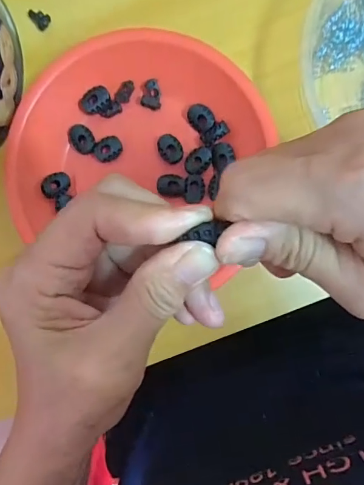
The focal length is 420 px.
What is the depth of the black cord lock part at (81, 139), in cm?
32.1
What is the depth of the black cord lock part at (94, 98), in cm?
31.5
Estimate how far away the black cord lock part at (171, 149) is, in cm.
31.9
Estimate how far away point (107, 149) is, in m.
0.32
